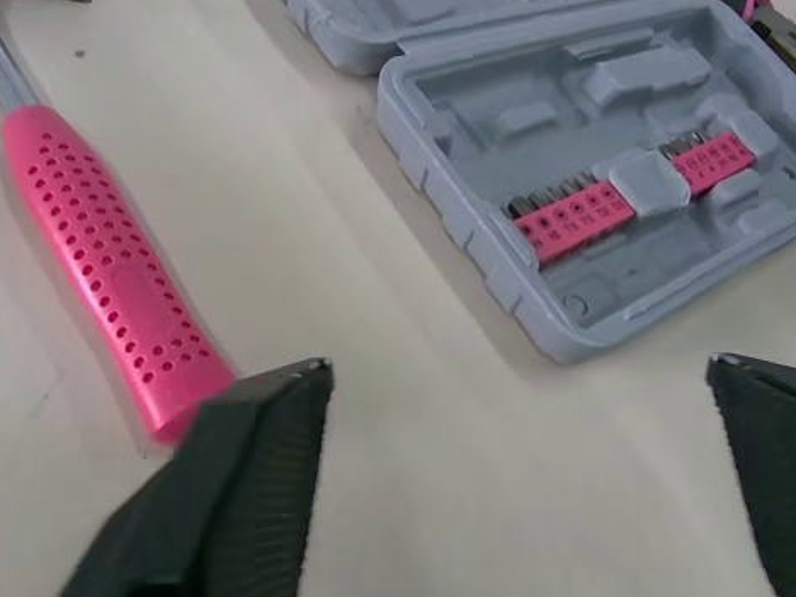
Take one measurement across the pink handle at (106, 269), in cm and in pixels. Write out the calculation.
True span ≈ 2.0 cm
Opposite edges: (75, 287), (151, 246)
Span in pixels = √((151 − 75)² + (287 − 246)²) = 86 px
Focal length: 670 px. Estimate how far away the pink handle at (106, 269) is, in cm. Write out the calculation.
Depth = focal length × true span / span in pixels = 670 × 2.0 / 86 = 15.6 cm
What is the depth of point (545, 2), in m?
0.276
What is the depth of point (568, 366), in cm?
20.8
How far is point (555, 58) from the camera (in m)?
0.264
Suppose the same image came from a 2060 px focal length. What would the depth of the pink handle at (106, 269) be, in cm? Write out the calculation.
Depth = focal length × true span / span in pixels = 2060 × 2.0 / 86 = 47.9 cm
